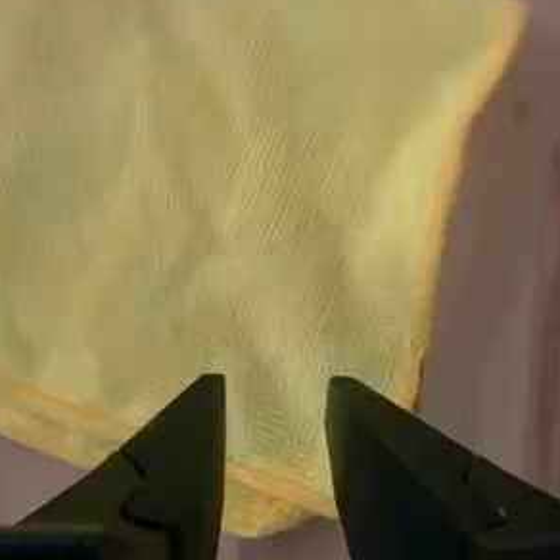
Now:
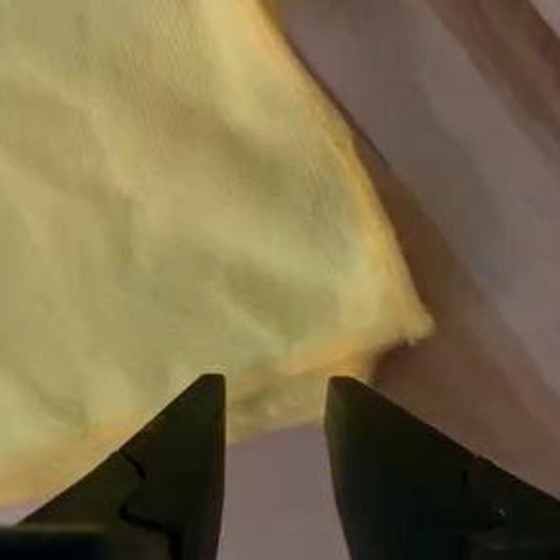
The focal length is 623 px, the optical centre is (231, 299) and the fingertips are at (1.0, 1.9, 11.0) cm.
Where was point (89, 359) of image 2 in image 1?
[78, 329]
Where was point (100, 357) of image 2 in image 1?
[90, 335]
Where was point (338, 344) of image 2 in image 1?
[287, 484]
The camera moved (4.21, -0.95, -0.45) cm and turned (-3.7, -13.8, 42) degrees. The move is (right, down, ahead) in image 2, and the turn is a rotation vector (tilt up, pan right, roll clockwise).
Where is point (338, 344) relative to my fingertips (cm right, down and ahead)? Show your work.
Match in image 1: (287, 484)
Lens distortion: small
Without the rotation = (287, 484) rotated by (3.7, 13.8, -42) degrees = (534, 312)
Disparity in x = 534 − 338 = 196 px
Pixels from centre = 534 − 231 = 303 px
Depth = (focal length × move right − pixels from centre × move ahead) ÷ disparity = (623 × 4.21 − 303 × (-0.45)) ÷ 196 = (2622.83 − (-136.35)) ÷ 196 = 2759.18 ÷ 196 = 14.1 cm
Right of the camera = (x − centre x) × depth ÷ focal length = (338 − 231) × 14.1 ÷ 623 = 2.4 cm
Down from the camera = (y − centre y) × depth ÷ focal length = (344 − 299) × 14.1 ÷ 623 = 1.0 cm
From the fingertips = (right, down, depth) − fingertips = (2.4, 1.0, 14.1) − (1.0, 1.9, 11.0) = (1.4, -0.9, 3.1) cm
If I closed now, would that point be between the fingertips? no
